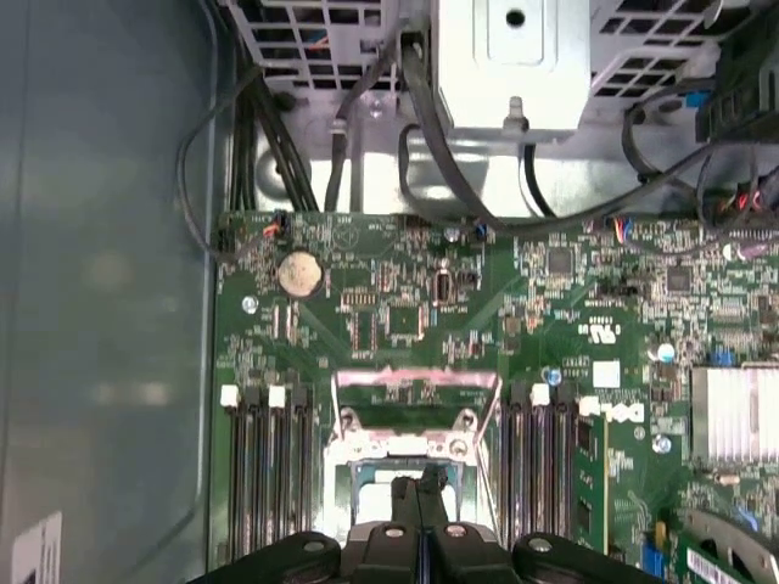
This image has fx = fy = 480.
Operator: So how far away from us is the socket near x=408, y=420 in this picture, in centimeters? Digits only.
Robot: 23
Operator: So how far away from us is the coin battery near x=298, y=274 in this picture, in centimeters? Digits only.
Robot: 22
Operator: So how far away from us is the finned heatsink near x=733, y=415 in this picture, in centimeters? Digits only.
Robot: 22
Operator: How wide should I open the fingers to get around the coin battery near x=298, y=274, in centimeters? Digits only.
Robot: 2
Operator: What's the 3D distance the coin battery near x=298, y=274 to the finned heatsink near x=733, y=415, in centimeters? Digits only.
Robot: 21
